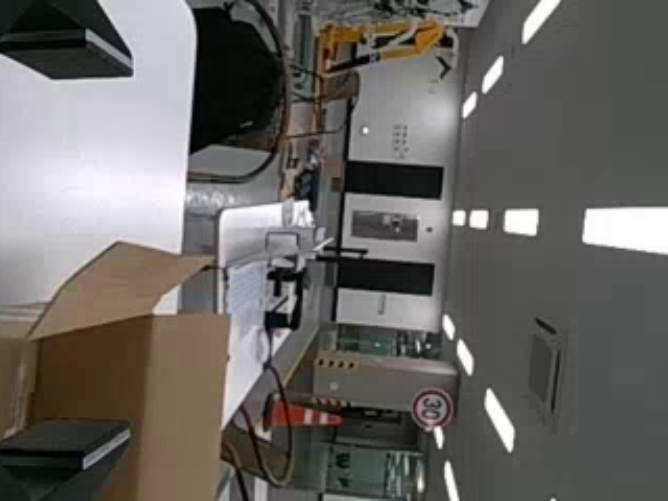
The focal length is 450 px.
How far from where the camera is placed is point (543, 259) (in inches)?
175.44

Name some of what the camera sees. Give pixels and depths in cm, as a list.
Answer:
- cardboard box (124, 366): 36.7 cm

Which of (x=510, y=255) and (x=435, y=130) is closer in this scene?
(x=510, y=255)

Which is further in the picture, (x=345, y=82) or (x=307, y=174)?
(x=307, y=174)

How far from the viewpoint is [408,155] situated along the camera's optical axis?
31.534ft

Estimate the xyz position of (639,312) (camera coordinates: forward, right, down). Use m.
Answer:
(2.705, 1.901, 0.383)

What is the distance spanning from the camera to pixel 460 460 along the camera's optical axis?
7310mm

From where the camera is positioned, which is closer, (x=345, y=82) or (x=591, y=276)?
(x=591, y=276)

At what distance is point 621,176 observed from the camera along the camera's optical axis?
3087 mm

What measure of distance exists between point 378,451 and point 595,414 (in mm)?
7845

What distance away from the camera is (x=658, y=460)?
240.6cm

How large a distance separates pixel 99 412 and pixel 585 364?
3.736 metres

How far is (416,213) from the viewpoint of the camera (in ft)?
31.781

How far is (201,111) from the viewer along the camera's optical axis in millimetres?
1256

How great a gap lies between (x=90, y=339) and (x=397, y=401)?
8.265m

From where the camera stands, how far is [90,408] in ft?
1.216

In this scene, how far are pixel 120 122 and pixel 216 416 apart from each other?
32.6 centimetres

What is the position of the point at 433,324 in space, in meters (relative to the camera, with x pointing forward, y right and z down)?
(9.830, 2.186, 1.625)
